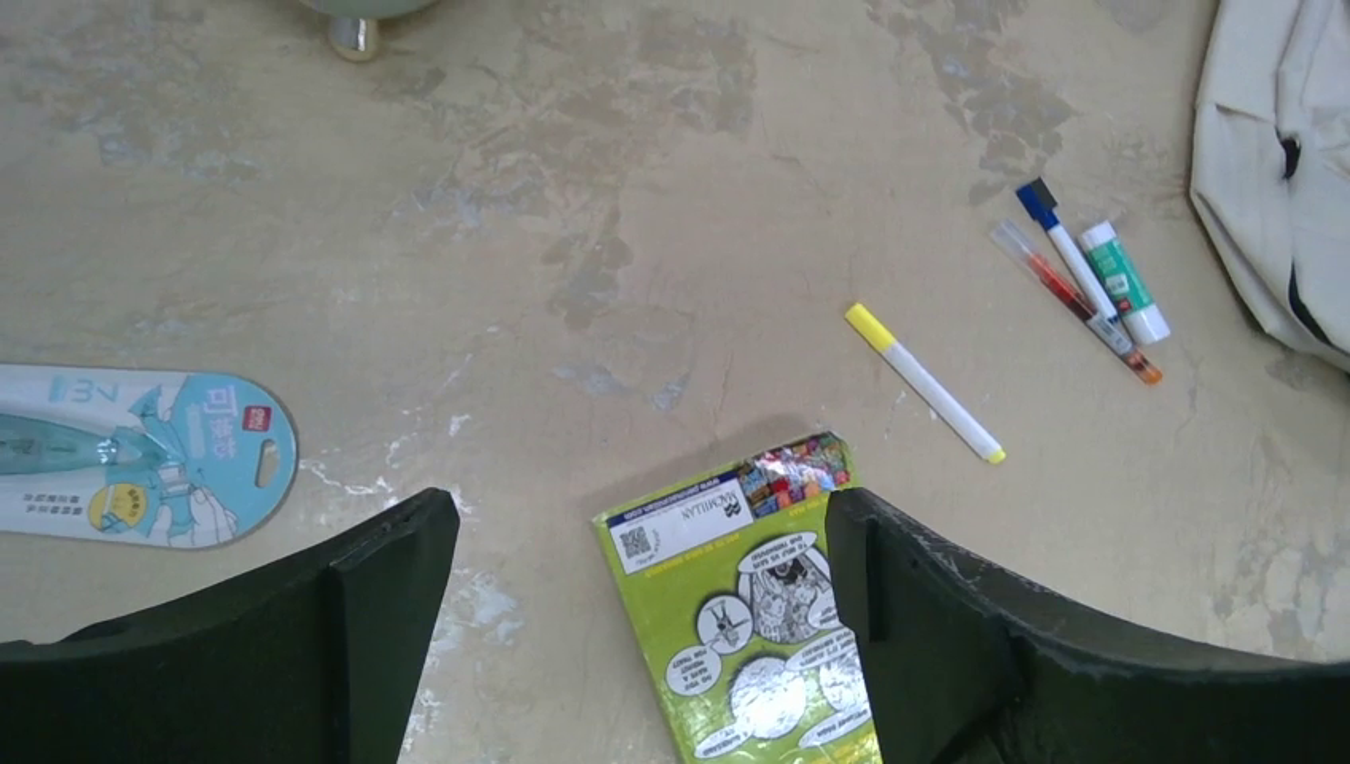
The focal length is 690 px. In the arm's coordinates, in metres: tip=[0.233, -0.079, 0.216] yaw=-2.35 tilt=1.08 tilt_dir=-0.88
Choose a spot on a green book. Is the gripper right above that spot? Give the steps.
Green book: pixel (734, 629)
Where the gripper would land: (586, 534)
Offset right in the image: about 0.070 m
Offset up in the image: about -0.045 m
Image right, in the arm's axes = (cos(yaw), sin(yaw)) = (cos(-2.35), sin(-2.35)) = (-0.703, -0.711)
Image up, in the arm's axes = (-sin(yaw), cos(yaw)) = (0.711, -0.703)
Move = offset right * image right + offset up * image up = 0.070 * (-0.703, -0.711) + (-0.045) * (0.711, -0.703) = (-0.081, -0.018) m
Goal = tip + move = (0.233, -0.079) + (-0.081, -0.018) = (0.152, -0.097) m
Length of the move = sqrt((-0.081)^2 + (-0.018)^2) = 0.083 m
Lined up (within 0.02 m)? 0.083 >= 0.02, so no
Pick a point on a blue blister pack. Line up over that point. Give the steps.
Blue blister pack: pixel (145, 454)
Where the gripper would land: (586, 534)
Offset right in the image: about -0.201 m
Offset up in the image: about 0.032 m
Image right, in the arm's axes = (cos(yaw), sin(yaw)) = (cos(-2.35), sin(-2.35)) = (-0.703, -0.711)
Image up, in the arm's axes = (-sin(yaw), cos(yaw)) = (0.711, -0.703)
Move = offset right * image right + offset up * image up = -0.201 * (-0.703, -0.711) + 0.032 * (0.711, -0.703) = (0.164, 0.120) m
Goal = tip + move = (0.233, -0.079) + (0.164, 0.120) = (0.397, 0.041) m
Length of the move = sqrt(0.164^2 + 0.120^2) = 0.203 m
Already lined up (within 0.02 m)? 0.203 >= 0.02, so no
